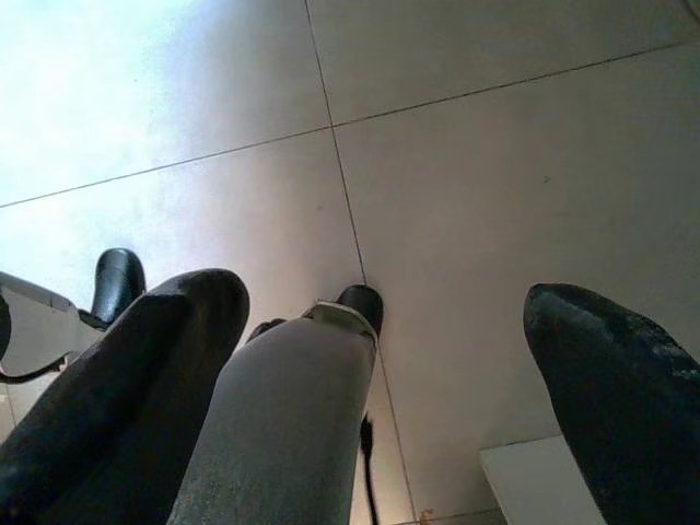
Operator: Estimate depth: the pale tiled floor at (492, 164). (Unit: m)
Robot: 0.583
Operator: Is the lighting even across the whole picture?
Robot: No, the upper left is much brighter than the rest.
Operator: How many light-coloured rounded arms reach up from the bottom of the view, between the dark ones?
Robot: There is one.
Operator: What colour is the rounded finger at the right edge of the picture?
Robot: Black
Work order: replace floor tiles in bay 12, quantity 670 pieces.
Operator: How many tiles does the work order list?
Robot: 670 pieces
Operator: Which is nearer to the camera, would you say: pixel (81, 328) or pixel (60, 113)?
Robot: pixel (81, 328)
